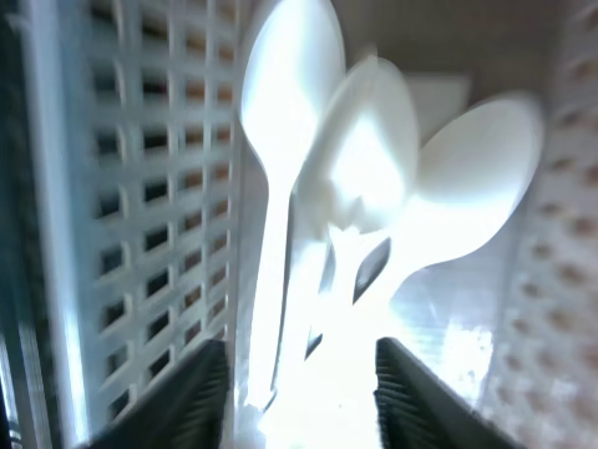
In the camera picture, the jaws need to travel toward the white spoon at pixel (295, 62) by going up.
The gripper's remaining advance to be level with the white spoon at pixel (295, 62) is three inches.
